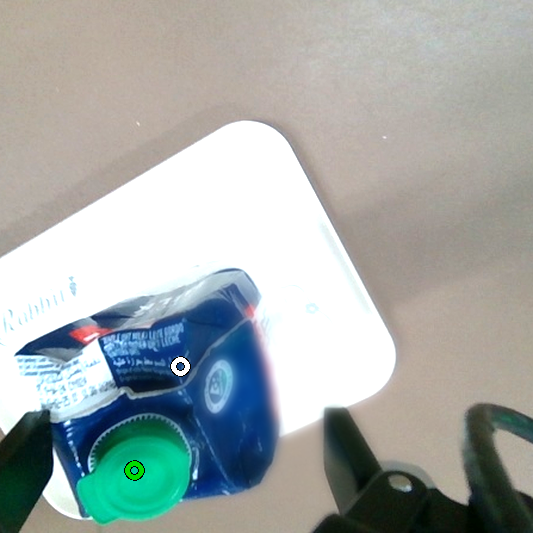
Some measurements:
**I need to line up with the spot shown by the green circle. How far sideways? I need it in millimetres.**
14 mm to the left.

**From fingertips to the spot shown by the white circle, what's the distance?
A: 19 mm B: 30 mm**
B

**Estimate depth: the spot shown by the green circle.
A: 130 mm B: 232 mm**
A

